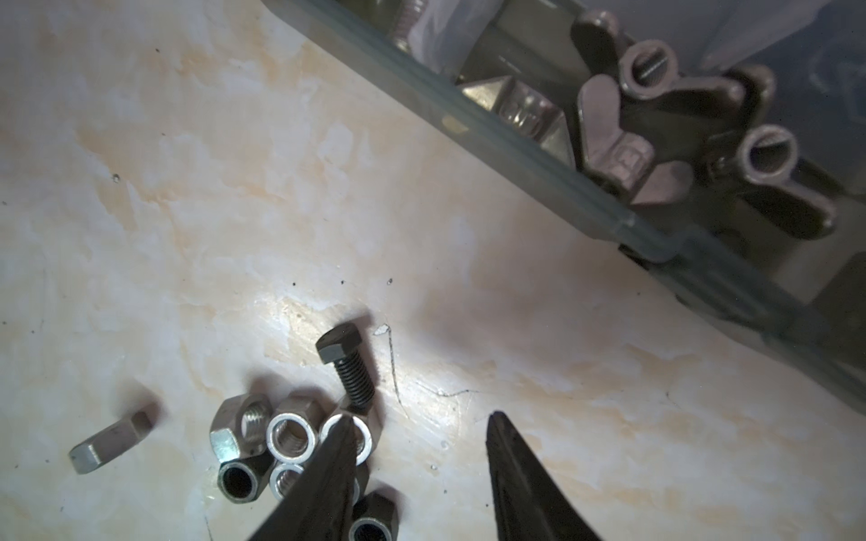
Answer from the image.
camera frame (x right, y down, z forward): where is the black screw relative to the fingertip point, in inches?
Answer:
[-1.3, -0.7, 1.0]
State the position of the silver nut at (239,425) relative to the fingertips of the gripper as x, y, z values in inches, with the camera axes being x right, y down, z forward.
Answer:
[-3.0, 0.7, 1.4]
